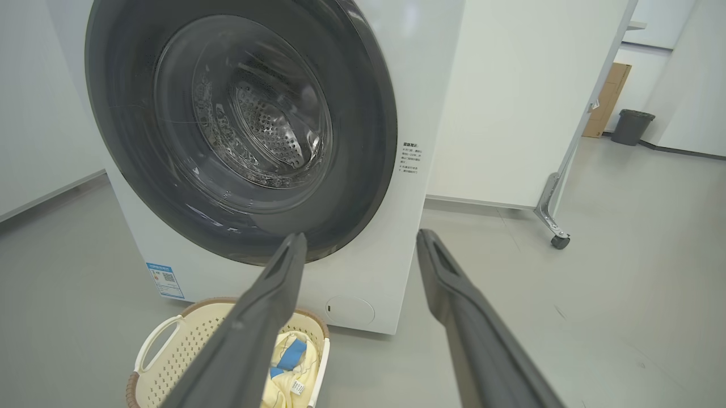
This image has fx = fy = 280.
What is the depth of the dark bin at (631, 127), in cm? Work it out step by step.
Actual size ≈ 24.0 cm
Opposite edges: (618, 122), (643, 132)
Apparent size = √((643 − 618)² + (132 − 122)²) = 27 px
Distance from the camera = focal length × actual size / apparent size = 280 × 24.0 / 27 = 248.9 cm
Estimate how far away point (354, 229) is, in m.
0.454
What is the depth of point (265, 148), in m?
0.503
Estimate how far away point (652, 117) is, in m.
2.537
